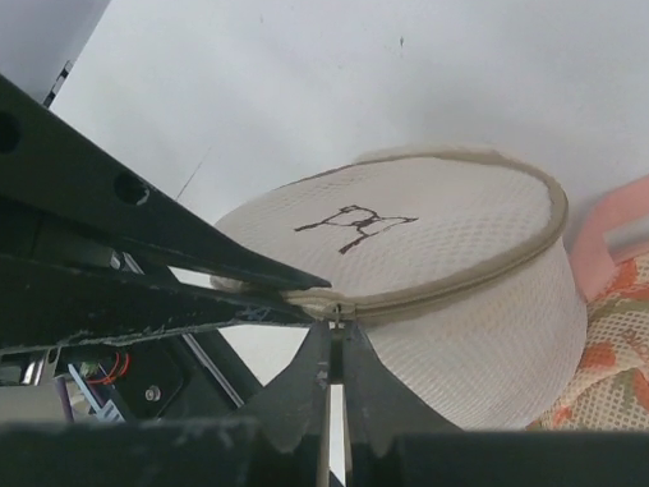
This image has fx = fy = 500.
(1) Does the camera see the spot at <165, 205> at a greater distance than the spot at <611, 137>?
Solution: no
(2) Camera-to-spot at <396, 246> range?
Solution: 18.9 centimeters
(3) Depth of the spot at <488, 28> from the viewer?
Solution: 34.3 centimeters
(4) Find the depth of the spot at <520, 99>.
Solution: 32.9 centimeters
